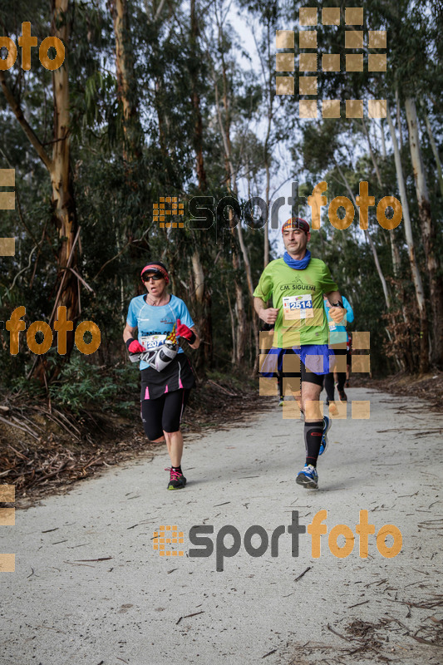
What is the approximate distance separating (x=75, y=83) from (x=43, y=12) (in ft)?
16.7

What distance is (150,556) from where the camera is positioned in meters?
3.47

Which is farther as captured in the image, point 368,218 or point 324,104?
point 368,218

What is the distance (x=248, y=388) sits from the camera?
17578mm

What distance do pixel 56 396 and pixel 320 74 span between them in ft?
44.4

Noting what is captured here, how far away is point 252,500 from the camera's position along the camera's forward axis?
4461 millimetres

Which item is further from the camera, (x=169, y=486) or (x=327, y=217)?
(x=327, y=217)

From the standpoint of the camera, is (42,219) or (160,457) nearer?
(160,457)

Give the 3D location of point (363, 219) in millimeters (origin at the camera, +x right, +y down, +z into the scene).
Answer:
(6246, -4949, 26609)

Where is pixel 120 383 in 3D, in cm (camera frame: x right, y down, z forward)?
(-158, 80, 949)

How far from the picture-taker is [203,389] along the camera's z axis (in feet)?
42.1

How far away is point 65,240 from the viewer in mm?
8211

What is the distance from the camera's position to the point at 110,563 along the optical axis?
11.1 feet

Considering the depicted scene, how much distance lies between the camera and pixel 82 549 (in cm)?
367

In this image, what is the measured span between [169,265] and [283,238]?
629 cm

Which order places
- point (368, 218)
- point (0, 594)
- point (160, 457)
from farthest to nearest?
point (368, 218) → point (160, 457) → point (0, 594)

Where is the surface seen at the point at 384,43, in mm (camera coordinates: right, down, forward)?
(4056, -7192, 15078)

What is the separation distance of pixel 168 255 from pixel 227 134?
52.1 feet

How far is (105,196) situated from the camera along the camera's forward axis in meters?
10.9

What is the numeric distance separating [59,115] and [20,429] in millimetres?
4487

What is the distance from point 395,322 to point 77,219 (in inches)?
577

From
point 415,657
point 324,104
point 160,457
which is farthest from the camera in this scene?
point 324,104

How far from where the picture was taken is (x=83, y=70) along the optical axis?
36.4 feet
